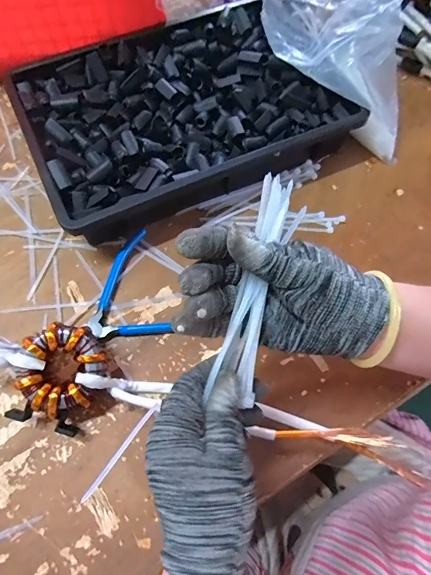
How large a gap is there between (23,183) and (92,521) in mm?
384

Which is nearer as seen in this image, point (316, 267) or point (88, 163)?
point (316, 267)

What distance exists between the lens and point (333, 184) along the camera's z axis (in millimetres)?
468

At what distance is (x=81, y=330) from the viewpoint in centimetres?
33.9

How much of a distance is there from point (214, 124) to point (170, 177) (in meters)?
0.110

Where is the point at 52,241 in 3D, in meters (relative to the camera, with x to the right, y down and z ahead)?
(-0.186, -0.052, 0.427)

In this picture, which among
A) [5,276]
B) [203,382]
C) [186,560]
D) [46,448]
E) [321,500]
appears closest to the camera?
[186,560]

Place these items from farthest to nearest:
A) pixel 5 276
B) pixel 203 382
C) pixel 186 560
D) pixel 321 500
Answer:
pixel 321 500 > pixel 5 276 > pixel 203 382 > pixel 186 560

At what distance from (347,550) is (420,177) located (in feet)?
1.403

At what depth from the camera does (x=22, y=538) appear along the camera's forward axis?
31.4cm

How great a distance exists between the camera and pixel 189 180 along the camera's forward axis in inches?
15.67

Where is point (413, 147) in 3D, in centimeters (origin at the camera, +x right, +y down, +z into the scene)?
(26.1, -18.3, 49.7)

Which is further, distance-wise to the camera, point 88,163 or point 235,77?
point 235,77

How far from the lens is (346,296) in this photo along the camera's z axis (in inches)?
9.23

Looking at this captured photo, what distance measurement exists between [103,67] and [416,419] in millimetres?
614

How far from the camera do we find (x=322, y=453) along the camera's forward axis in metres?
0.347

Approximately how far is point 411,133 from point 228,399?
46.3 cm

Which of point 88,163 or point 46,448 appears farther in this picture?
point 88,163

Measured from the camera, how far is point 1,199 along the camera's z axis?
444 millimetres

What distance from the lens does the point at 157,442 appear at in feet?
0.725

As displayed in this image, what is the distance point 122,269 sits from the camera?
418 millimetres

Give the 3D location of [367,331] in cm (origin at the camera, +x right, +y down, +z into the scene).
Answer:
(10.2, 3.0, 24.7)

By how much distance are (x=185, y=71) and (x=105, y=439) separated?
0.443 meters
